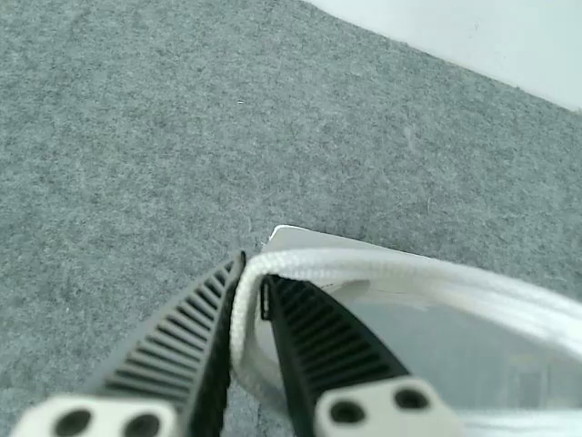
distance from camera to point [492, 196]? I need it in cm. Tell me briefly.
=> 36.9 centimeters.
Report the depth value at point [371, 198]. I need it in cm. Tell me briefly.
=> Roughly 34.7 centimeters from the viewpoint.
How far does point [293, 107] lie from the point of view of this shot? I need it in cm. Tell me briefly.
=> 36.9 centimeters or so.
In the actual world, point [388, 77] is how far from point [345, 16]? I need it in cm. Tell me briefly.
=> Looks like 9.7 centimeters.
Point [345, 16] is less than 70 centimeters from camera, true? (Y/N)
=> Y
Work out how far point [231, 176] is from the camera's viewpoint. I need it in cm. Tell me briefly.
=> Somewhere near 33.3 centimeters.
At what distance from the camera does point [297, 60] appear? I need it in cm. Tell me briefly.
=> About 39.1 centimeters.
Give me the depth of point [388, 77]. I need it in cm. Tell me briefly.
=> Close to 40.3 centimeters.
